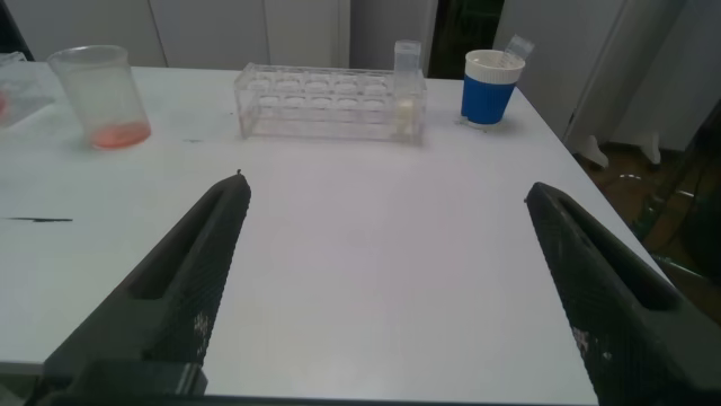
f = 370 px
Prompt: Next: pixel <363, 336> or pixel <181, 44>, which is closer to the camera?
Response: Pixel <363, 336>.

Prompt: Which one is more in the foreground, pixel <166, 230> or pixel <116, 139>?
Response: Pixel <166, 230>.

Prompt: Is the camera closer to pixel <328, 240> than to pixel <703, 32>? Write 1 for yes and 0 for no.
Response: 1

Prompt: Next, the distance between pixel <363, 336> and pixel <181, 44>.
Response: 143.3cm.

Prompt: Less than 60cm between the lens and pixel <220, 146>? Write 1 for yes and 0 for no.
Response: 1

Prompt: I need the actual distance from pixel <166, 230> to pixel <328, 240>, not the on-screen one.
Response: 15.5cm.

